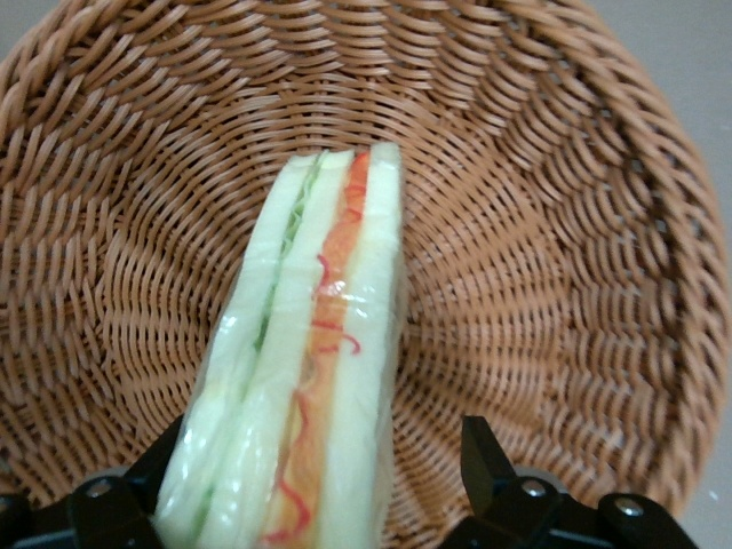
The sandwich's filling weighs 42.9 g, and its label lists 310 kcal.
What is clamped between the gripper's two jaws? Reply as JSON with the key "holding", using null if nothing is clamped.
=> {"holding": null}
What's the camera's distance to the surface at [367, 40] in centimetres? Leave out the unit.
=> 17.0
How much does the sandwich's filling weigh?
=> 42.9 g
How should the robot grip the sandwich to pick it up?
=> Close the jaws gently on its sides, with just enough force to lift it without squashing the soft bread.
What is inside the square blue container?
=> The container is a round brown woven basket, not a square blue one, and it has a wrapped sandwich in it.
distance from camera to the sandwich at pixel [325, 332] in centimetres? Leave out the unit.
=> 12.5
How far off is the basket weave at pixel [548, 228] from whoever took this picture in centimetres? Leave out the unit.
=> 19.1
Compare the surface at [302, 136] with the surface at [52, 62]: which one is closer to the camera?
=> surface at [52, 62]
